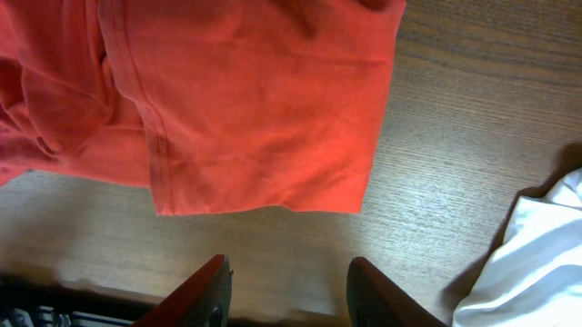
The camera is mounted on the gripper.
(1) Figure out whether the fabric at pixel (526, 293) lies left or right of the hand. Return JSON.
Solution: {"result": "right"}
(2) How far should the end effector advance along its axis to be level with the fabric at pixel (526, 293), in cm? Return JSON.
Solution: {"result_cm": 12}
